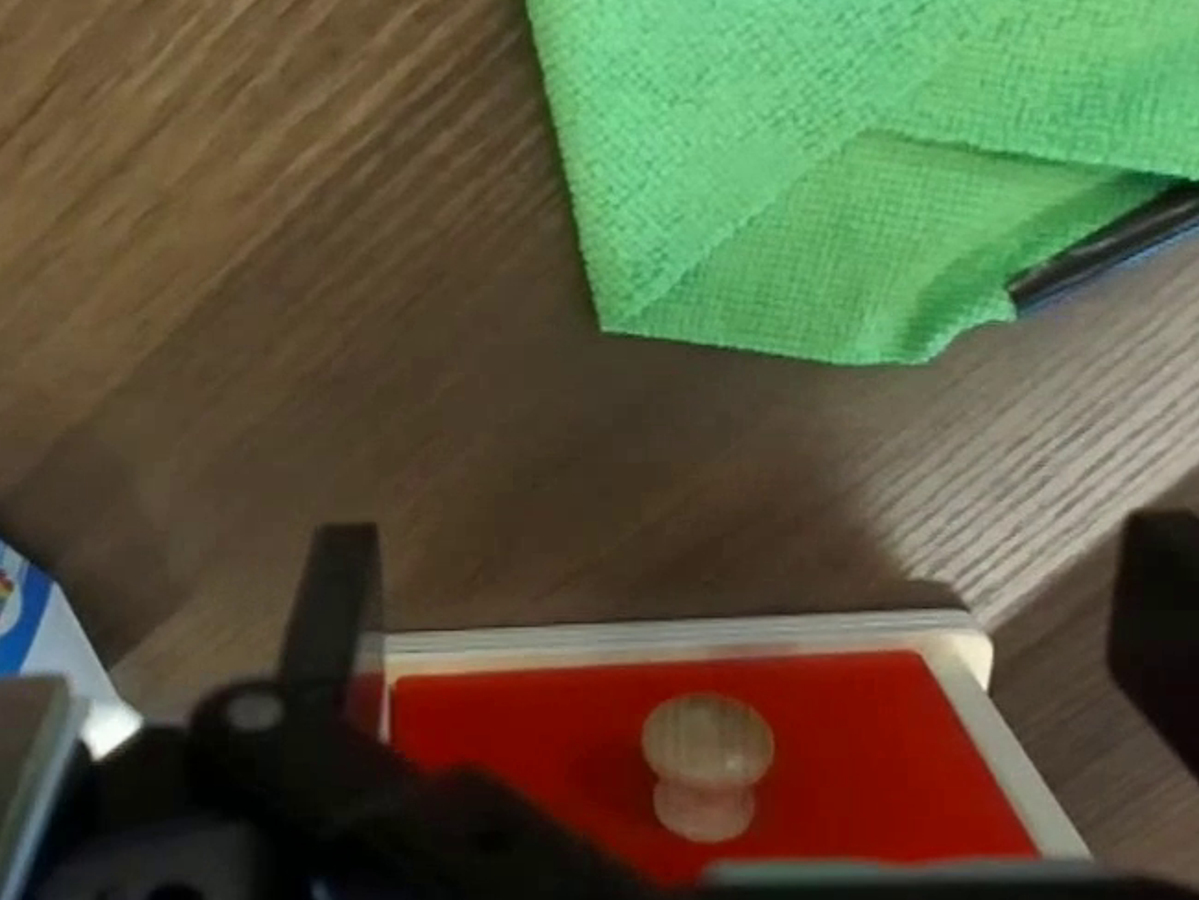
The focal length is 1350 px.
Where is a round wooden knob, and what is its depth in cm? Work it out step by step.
Position in the image: (709, 744)
Edge pixels: (708, 694), (708, 841)
Size in pixels = 841 - 694 = 147 px
Physical size ≈ 2.7 cm
Distance from the camera = focal length × physical size / size in pixels = 1350 × 2.7 / 147 = 24.8 cm
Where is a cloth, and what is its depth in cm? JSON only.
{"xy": [897, 61], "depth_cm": 24.3}
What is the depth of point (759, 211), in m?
0.256
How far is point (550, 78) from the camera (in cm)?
24.3
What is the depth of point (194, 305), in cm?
26.5
